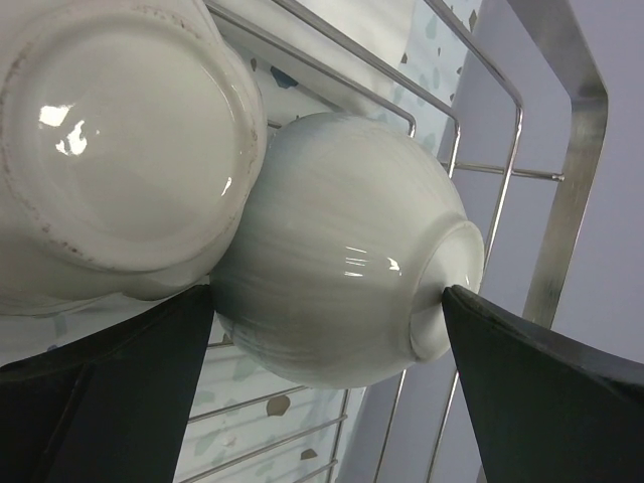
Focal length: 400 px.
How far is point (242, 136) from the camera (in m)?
0.10
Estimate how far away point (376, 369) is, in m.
0.13
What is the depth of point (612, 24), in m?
0.29
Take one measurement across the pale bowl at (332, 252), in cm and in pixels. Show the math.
Physical size ≈ 9.5 cm
Opposite edges: (298, 384), (408, 137)
Apparent size = sqrt((408 - 298)^2 + (384 - 137)^2) = 270 px
